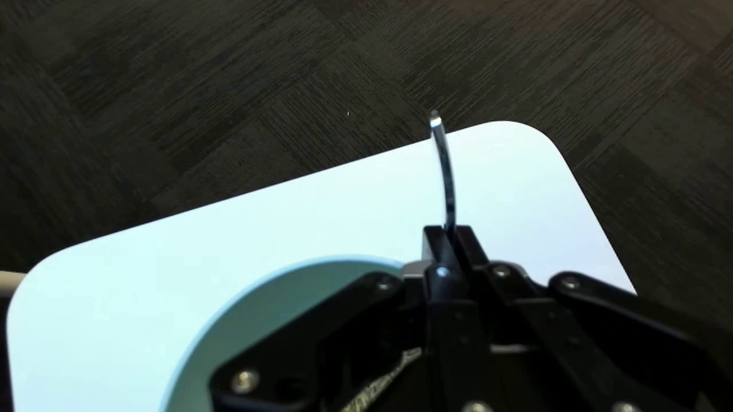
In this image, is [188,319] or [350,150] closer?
[188,319]

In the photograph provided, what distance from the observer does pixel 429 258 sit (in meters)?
0.15

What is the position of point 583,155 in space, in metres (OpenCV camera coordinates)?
(0.515, -0.124, 1.014)

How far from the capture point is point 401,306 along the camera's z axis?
0.12 metres

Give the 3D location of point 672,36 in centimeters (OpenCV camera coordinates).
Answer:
(80.8, -45.7, 112.4)

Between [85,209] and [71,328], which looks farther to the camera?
[85,209]

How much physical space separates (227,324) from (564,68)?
1.14 m

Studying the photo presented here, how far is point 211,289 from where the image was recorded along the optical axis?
25.3cm

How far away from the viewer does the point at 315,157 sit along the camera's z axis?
1000 millimetres

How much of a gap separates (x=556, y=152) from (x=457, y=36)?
940 millimetres

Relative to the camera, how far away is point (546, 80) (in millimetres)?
1076

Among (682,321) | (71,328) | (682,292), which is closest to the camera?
(682,321)

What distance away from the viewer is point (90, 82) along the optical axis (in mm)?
1059

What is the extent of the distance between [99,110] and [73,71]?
14.1 centimetres

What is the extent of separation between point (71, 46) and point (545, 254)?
1.29 meters

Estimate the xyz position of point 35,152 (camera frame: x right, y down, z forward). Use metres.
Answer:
(-0.794, -0.130, 1.002)

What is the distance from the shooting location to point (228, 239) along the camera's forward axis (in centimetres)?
26.4

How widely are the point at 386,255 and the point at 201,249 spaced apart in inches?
4.54

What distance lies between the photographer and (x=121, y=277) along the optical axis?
0.840ft

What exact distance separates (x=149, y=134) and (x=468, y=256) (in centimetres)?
106.0

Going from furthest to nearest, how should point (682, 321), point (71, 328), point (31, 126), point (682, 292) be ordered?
point (31, 126) > point (682, 292) > point (71, 328) > point (682, 321)

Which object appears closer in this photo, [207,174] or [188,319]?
[188,319]

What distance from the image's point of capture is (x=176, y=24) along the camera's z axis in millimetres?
1111
